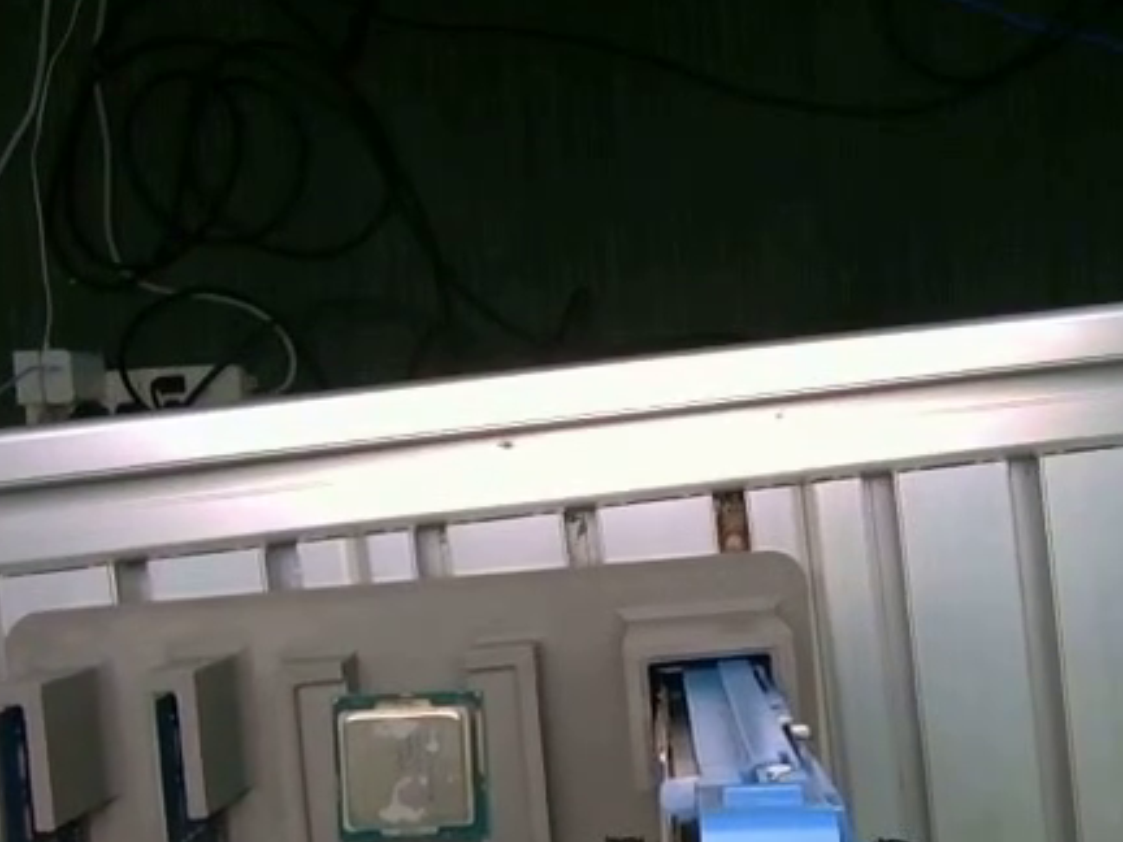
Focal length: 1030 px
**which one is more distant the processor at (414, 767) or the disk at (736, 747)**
the processor

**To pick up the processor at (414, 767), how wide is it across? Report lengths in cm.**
4 centimeters

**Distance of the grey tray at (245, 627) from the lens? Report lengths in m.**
0.26 meters

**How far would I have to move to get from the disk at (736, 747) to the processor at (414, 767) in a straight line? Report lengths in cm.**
12 centimeters

